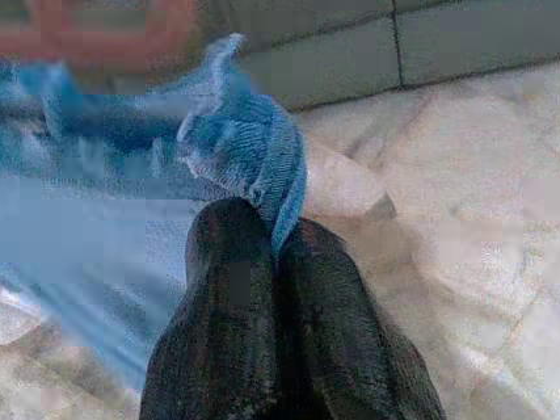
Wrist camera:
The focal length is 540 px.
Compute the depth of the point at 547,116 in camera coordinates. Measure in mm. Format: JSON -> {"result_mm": 977}
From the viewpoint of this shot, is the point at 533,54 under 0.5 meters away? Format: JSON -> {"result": false}
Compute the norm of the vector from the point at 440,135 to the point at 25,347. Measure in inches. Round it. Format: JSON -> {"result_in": 35}
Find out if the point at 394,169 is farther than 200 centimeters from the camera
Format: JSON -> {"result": false}
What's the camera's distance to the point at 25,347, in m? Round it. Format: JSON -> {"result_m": 0.98}
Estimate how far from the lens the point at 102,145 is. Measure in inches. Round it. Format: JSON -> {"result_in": 5}
